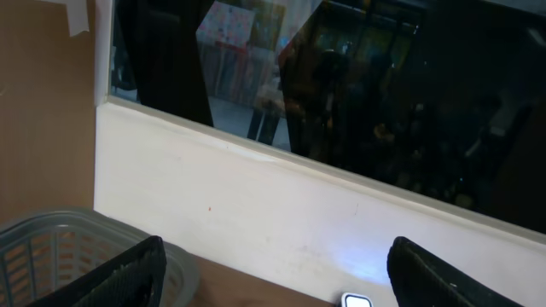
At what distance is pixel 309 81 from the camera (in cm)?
63.8

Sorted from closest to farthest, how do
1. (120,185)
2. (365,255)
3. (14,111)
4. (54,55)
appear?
(14,111) < (54,55) < (365,255) < (120,185)

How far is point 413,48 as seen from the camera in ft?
1.907

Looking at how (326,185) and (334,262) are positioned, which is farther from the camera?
(334,262)

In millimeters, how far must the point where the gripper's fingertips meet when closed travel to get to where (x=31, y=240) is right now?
532

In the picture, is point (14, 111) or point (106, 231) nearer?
point (106, 231)

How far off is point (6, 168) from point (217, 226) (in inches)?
18.15

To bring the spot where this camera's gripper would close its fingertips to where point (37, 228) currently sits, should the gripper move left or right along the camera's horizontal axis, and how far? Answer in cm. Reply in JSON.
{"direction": "left", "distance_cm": 38.4}

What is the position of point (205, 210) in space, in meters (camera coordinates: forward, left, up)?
(0.753, 0.189, -0.153)

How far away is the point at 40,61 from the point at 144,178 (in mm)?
345

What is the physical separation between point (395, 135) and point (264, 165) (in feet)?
1.040

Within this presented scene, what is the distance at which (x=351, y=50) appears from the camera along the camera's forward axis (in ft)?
1.979

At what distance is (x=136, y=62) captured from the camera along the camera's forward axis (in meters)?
0.686

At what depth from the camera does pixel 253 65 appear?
645 mm

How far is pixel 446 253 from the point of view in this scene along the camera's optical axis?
2.214 ft

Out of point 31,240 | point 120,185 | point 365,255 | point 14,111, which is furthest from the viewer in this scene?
point 120,185

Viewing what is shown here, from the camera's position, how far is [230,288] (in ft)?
2.430

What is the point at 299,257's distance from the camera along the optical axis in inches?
29.60

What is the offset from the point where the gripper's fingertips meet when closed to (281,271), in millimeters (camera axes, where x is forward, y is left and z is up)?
(683, -21, -297)

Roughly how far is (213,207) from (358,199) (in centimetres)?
37.7

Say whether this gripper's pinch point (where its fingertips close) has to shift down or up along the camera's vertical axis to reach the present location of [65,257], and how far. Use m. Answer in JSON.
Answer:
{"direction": "down", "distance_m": 0.149}

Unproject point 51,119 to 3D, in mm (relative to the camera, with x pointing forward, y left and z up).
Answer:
(577, 470, 72)

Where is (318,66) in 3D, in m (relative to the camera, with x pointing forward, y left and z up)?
(0.624, -0.099, 0.198)

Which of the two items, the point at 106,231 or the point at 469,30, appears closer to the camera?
the point at 106,231

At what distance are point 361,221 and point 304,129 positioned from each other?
267mm

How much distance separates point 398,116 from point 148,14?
0.628 m

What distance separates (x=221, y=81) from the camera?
0.669m
